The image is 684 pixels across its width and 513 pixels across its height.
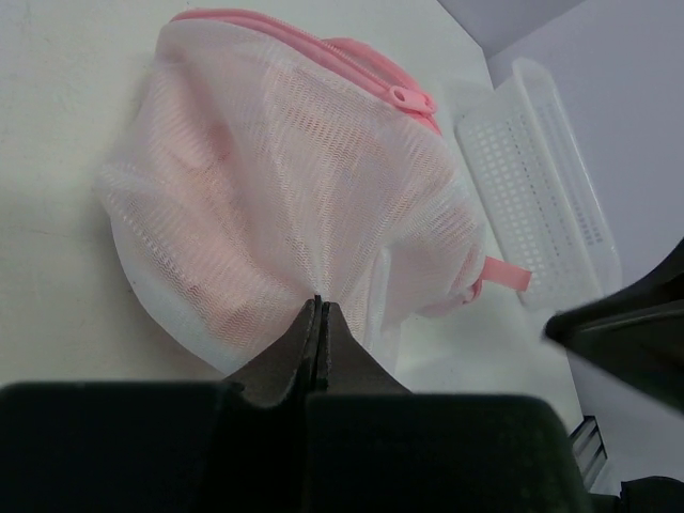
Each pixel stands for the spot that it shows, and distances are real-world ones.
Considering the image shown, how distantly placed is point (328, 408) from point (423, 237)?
125mm

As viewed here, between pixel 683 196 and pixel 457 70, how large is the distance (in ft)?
1.308

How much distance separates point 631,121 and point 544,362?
17.00 inches

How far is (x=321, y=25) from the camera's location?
0.385 m

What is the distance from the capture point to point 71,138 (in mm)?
193

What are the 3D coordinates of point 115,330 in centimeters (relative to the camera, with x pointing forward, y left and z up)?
(18.6, 10.1, -3.2)

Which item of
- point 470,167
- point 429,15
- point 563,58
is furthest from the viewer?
point 563,58

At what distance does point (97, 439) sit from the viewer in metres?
0.031

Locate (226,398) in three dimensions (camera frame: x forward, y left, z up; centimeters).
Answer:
(3.8, 1.0, -1.3)

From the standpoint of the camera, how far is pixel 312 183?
0.153 metres

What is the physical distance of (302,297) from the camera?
149 mm

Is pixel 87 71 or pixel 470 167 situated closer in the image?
pixel 87 71

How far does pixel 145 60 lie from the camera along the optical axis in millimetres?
234

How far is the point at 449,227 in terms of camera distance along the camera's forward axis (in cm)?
15.3

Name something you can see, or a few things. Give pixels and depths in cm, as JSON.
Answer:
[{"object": "pink zipper slider", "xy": [404, 99], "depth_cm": 15.1}, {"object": "soft light-pink bra", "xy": [223, 160], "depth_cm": 16.5}]

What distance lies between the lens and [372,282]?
0.500 ft

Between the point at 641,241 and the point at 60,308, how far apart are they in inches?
30.92

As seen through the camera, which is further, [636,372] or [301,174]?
[636,372]
